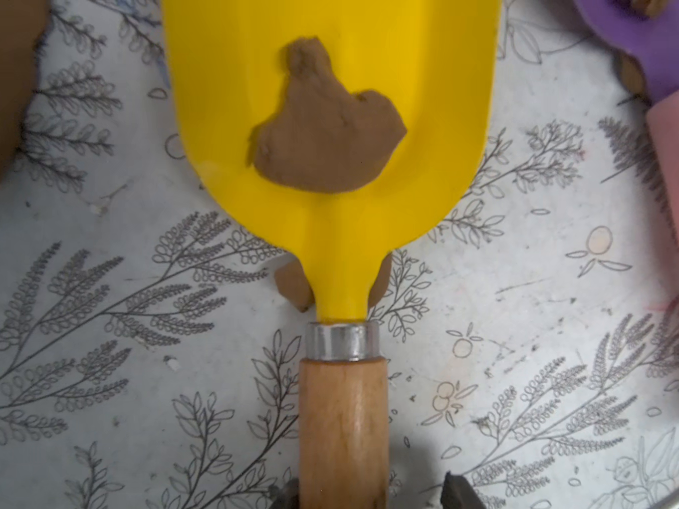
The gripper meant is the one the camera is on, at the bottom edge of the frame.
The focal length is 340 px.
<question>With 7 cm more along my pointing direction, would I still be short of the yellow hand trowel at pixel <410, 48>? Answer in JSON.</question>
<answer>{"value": false}</answer>
